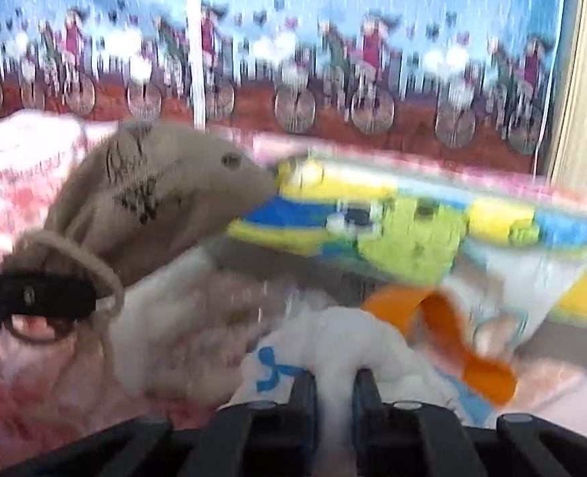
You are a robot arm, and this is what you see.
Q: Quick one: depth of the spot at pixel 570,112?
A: 112.5 cm or so.
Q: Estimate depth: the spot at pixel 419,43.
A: Close to 110.8 cm.
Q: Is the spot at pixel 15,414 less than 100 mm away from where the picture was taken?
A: no
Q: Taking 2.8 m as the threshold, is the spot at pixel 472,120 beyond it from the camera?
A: no
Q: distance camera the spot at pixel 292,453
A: Roughly 8.6 cm.
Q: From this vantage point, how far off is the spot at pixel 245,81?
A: Somewhere near 119.4 cm.
